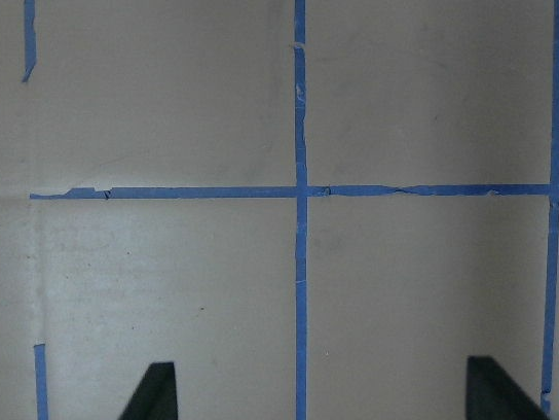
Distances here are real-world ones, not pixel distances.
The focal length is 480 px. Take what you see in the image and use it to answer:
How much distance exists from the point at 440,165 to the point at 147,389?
0.374 metres

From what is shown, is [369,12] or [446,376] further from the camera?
[446,376]

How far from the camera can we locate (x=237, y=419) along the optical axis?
1.519ft

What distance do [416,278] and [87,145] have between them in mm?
329

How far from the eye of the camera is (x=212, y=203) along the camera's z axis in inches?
17.44

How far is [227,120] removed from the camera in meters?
0.436

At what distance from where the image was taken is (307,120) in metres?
0.437

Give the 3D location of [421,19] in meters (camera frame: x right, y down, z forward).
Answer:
(0.129, -0.173, 0.429)

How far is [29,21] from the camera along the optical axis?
425 millimetres

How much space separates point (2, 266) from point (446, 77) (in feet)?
1.462

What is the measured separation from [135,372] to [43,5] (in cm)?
34.6

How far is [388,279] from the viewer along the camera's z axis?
0.452 m

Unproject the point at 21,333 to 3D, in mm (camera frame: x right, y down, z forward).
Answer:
(-243, 115, 453)

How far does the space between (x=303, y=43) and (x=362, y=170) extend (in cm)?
12.7

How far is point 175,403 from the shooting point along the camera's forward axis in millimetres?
147

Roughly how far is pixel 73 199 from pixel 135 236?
0.215 feet

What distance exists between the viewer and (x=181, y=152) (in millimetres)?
438

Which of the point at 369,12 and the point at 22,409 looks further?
the point at 22,409

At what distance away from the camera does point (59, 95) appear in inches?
17.01

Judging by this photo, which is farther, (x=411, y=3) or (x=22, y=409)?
(x=22, y=409)

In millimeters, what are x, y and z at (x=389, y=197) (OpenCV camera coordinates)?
(103, -12, 444)
